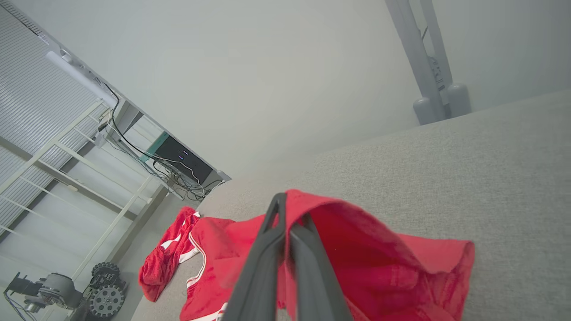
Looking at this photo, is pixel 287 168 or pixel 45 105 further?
pixel 45 105

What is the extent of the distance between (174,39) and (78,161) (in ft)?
5.76

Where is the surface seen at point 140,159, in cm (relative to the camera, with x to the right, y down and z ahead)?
(-97.2, -0.6, 146.0)

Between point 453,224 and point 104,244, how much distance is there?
2432 millimetres

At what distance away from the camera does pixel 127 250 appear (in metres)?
1.93

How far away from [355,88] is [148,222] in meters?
2.20

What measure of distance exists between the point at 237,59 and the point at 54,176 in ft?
6.37

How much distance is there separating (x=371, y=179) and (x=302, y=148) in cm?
51.4

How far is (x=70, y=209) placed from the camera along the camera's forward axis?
169.8cm

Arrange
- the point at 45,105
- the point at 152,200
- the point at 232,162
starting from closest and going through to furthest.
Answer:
1. the point at 232,162
2. the point at 45,105
3. the point at 152,200

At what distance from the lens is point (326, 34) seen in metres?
0.49

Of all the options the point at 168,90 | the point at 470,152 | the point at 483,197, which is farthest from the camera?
the point at 168,90

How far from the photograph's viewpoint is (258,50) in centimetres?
57.5

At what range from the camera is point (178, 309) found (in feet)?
1.17

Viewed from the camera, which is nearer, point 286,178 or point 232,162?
point 286,178

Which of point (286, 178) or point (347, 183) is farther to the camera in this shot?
point (286, 178)

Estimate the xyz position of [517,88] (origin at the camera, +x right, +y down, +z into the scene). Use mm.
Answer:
(487, -151, 440)

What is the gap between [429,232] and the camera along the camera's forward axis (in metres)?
0.21

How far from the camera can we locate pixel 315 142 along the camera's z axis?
2.490 feet

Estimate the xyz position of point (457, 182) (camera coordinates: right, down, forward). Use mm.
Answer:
(180, 23, 227)

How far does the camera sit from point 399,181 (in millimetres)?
271

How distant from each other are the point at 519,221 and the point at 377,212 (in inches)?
4.69

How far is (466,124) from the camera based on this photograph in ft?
0.91
